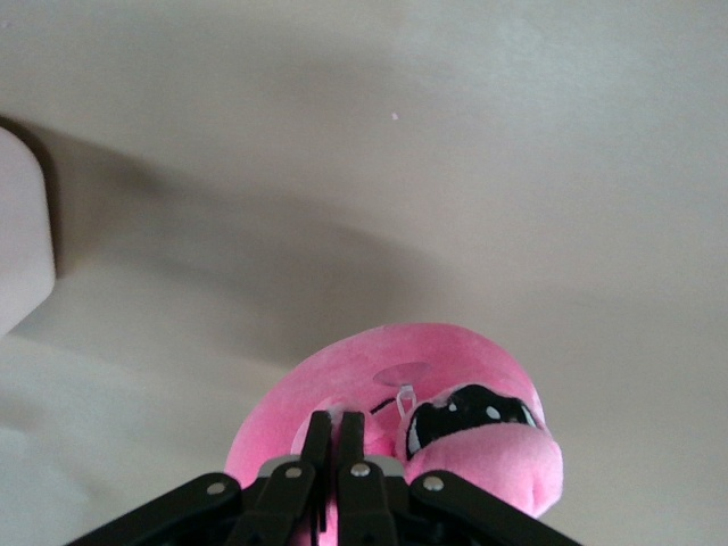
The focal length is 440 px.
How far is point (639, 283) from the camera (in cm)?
41.5
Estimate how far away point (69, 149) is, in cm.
41.2
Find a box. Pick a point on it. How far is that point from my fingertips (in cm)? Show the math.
Where the fingertips would meet: pixel (337, 435), depth ≈ 16.4 cm
Box: pixel (23, 228), depth ≈ 38.7 cm
Forward = object depth − fingertip depth = 38.7 − 16.4 = 22.3 cm
Right of the fingertips ≈ -29.4 cm
Down from the fingertips ≈ -10.1 cm
Total distance = √(forward² + right² + down²) = √(22.3² + (-29.4)² + (-10.1)²) = 38.3 cm
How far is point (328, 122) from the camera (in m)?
0.379
